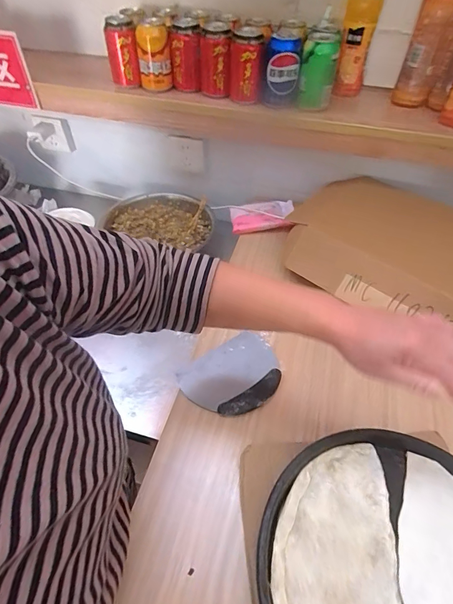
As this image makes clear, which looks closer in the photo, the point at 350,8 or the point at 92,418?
the point at 92,418

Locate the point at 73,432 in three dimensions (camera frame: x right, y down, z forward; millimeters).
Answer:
(-120, 102, 287)

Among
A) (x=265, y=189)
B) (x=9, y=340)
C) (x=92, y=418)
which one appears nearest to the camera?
(x=9, y=340)

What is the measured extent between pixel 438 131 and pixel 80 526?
0.79 metres

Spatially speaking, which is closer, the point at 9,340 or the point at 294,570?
the point at 9,340

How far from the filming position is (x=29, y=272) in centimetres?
26.2

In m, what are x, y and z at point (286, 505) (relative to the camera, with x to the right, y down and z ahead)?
(0.067, 0.227, 0.409)

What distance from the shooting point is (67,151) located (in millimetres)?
940

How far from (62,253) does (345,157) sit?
635 millimetres

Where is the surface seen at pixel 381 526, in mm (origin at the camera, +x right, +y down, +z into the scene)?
(165, 239, 391)

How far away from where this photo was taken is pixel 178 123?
76.9 cm

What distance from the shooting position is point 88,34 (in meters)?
1.00

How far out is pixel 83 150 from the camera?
3.160 feet

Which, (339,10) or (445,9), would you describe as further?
(339,10)

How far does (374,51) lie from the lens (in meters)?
0.79

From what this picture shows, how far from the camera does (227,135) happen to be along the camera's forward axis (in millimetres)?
768

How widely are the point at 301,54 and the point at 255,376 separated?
572mm

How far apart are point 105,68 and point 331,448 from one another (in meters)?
0.91

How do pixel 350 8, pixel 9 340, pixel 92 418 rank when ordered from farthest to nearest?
pixel 350 8 > pixel 92 418 > pixel 9 340

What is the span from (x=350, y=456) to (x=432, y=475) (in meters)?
0.10

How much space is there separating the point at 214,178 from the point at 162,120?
0.18 meters

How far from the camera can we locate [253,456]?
48.0 cm

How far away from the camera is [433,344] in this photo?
329 mm
